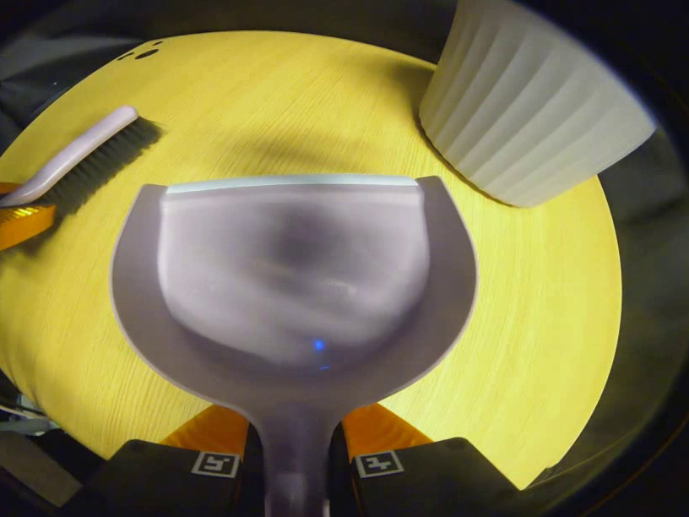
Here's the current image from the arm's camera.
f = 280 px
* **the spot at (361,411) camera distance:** 11 centimetres
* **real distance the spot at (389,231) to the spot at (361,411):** 13 centimetres
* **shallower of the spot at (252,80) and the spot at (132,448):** The spot at (132,448)
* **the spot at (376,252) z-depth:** 18 centimetres
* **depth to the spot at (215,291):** 16 centimetres
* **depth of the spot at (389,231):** 18 centimetres
